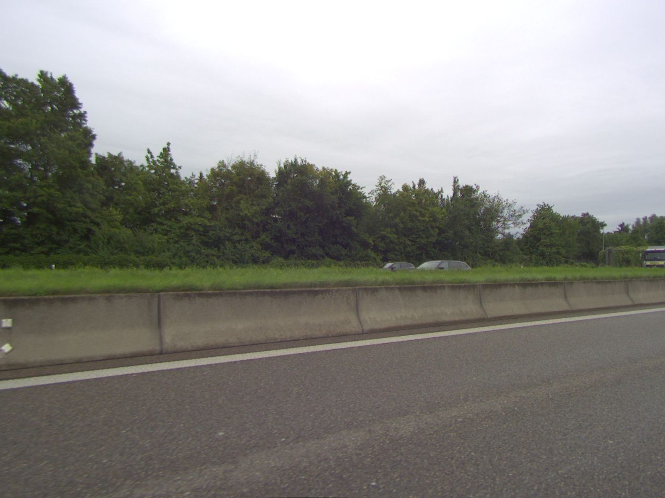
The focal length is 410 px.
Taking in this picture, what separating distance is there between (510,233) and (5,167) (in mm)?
58637

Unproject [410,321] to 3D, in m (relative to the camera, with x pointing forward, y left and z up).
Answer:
(8.22, -1.55, -1.39)

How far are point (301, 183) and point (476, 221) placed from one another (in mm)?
31988

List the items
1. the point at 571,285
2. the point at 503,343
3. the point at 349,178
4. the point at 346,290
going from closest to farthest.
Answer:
the point at 503,343 < the point at 346,290 < the point at 571,285 < the point at 349,178

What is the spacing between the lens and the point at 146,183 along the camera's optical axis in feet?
131

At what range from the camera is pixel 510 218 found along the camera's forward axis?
60.8 m

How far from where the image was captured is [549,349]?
21.8 ft

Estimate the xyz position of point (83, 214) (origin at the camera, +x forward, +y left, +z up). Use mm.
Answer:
(32851, 20645, 2737)

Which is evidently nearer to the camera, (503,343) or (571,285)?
(503,343)

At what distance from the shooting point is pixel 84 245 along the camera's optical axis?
30951 millimetres

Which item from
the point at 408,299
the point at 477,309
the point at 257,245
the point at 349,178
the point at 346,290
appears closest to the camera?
the point at 346,290

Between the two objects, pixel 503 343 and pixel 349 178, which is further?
pixel 349 178

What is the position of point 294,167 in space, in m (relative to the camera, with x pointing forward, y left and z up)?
(41.94, 3.99, 8.04)

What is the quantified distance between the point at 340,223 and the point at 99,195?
2431 centimetres

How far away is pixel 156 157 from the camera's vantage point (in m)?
39.3

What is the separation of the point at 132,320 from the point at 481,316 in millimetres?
7160

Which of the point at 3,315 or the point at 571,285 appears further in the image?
the point at 571,285

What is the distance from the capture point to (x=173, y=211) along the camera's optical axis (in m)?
38.1

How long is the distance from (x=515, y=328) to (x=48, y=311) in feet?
25.8

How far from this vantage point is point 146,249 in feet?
111

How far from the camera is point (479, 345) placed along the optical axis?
6592 millimetres

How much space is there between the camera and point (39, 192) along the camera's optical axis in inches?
1133

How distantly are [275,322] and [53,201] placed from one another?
29.5 m
